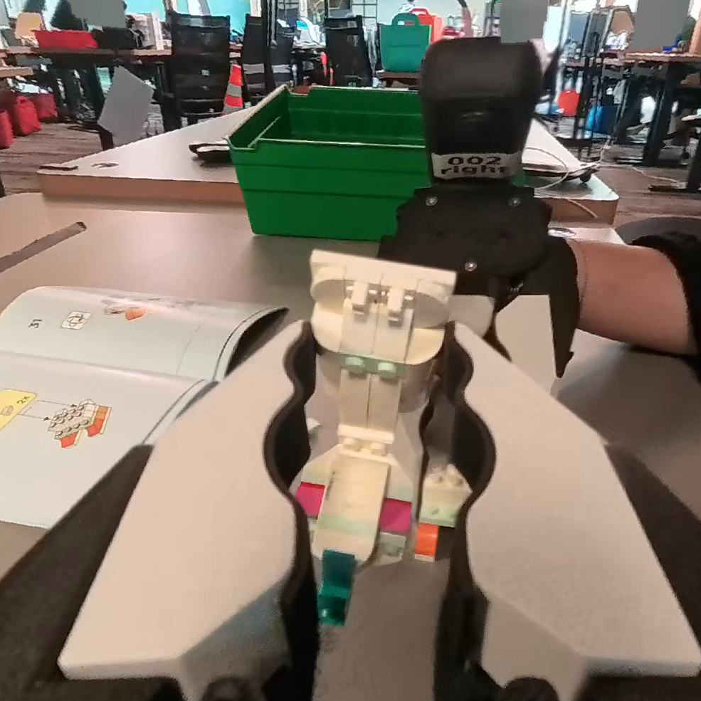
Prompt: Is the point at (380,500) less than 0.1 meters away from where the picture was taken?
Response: No.

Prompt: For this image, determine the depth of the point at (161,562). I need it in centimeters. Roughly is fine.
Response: ~7 centimeters.

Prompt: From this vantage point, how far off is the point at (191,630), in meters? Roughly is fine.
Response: ~0.07 meters.

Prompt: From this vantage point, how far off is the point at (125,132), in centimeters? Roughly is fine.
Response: ~434 centimeters.

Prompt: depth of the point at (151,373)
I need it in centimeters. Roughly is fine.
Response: ~36 centimeters.

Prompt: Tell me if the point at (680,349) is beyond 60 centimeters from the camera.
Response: No.

